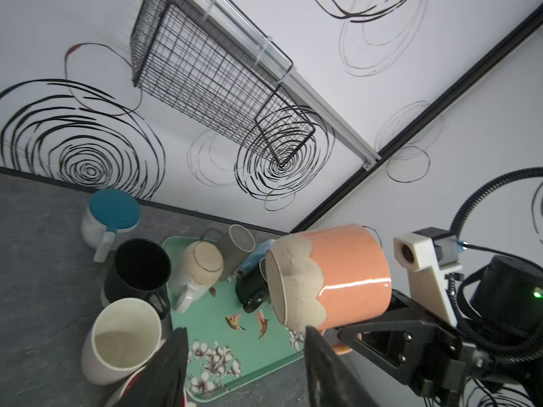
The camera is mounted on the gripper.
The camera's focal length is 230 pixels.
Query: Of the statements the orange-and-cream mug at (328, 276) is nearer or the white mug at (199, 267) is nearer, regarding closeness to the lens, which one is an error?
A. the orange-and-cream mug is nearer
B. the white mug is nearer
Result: B. the white mug is nearer
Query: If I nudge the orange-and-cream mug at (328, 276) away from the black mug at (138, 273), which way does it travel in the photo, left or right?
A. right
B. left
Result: A. right
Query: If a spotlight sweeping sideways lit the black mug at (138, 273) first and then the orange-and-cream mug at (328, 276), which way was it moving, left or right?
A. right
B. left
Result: A. right
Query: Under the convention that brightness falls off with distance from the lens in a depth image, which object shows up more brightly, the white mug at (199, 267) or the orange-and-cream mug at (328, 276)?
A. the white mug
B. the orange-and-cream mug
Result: B. the orange-and-cream mug
